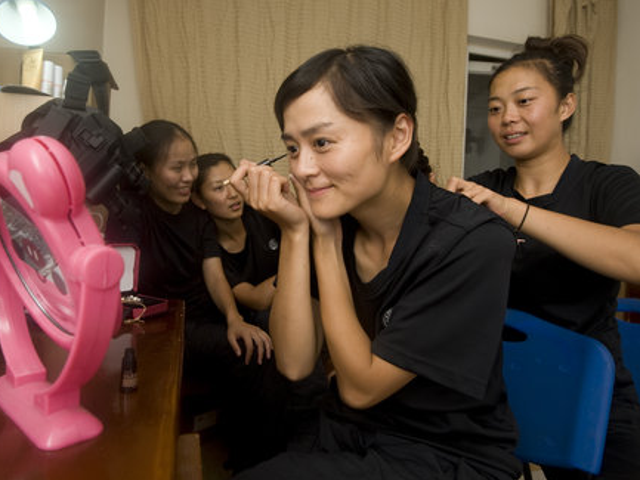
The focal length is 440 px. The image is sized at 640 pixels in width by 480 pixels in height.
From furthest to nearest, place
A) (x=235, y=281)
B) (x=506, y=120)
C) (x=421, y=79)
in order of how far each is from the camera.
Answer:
(x=421, y=79), (x=235, y=281), (x=506, y=120)

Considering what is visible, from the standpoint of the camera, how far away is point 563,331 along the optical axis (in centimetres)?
105

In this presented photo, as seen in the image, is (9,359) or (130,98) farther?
(130,98)

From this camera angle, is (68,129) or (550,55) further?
(550,55)

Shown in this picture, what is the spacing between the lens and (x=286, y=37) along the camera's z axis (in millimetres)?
2746

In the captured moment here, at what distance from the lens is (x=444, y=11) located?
3152mm

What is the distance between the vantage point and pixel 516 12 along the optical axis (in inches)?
137

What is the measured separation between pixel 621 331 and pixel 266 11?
245 cm

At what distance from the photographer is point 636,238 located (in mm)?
1160

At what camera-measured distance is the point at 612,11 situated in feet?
11.8

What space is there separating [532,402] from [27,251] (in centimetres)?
108

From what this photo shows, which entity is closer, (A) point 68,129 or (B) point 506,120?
(A) point 68,129

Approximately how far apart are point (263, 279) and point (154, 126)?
33.9 inches

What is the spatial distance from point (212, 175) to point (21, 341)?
62.8 inches

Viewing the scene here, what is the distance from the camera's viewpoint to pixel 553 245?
44.7 inches

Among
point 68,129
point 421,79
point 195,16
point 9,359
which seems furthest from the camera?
point 421,79

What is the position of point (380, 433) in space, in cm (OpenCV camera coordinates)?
(11, 36, 85)

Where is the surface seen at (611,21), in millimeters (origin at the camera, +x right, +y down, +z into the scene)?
(2217, -1683, 3592)

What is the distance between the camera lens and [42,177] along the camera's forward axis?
0.40m

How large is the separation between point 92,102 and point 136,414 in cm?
147

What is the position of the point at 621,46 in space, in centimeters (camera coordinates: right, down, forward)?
(232, -151, 365)

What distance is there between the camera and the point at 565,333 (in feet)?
3.42

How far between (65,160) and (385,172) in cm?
62
